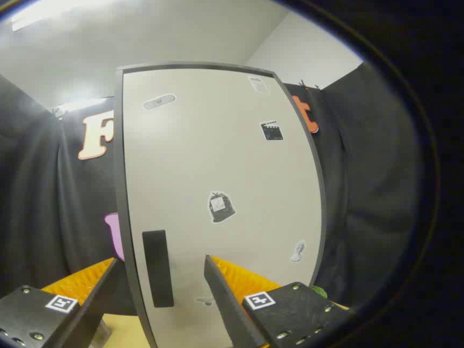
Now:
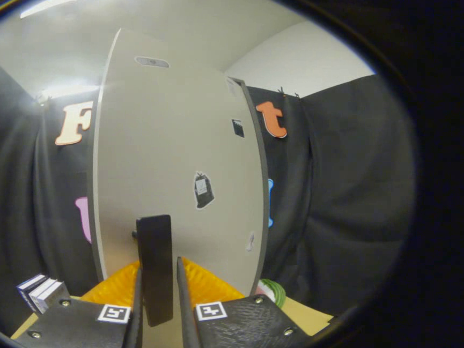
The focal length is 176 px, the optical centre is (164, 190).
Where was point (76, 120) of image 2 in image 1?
[98, 132]
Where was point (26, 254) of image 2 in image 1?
[54, 271]
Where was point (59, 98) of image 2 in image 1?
[78, 111]
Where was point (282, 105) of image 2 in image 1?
[307, 98]
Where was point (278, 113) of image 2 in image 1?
[306, 107]
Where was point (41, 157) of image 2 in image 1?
[64, 173]
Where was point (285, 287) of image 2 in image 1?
[326, 290]
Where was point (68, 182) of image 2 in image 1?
[95, 198]
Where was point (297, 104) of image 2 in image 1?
[320, 96]
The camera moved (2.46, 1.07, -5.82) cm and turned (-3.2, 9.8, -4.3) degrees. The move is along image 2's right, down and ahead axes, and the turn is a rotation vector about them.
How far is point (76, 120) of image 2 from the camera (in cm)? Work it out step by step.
Same point in image 1: (98, 132)
Lens distortion: too large to triangulate
Estimated depth ≈ 85.1 cm
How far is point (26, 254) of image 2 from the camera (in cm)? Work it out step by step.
Same point in image 1: (54, 271)
Lens distortion: too large to triangulate
Estimated depth ≈ 64.6 cm
